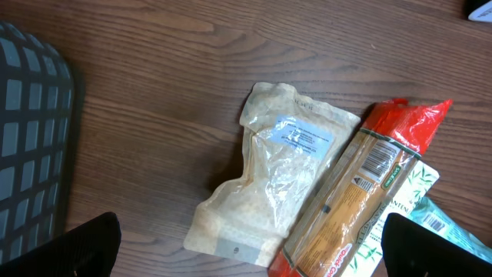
Question: Ignoring left-right and up-down, how far ahead of the fingers along the gripper's pointing direction is the teal packet in cm?
Answer: ~17.6 cm

Question: What lateral correction lines the TCP up with the package near 297,129 in cm?
Answer: 5.8 cm right

Question: Is the teal packet on the gripper's right or left side?
Answer: Right

